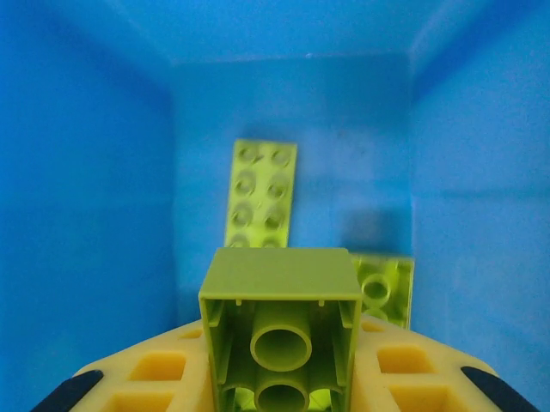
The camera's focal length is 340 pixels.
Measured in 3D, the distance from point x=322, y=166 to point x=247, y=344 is 11.5 centimeters.
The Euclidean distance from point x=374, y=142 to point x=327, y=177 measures 2.9 centimeters.
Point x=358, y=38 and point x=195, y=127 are 9.4 centimeters apart.
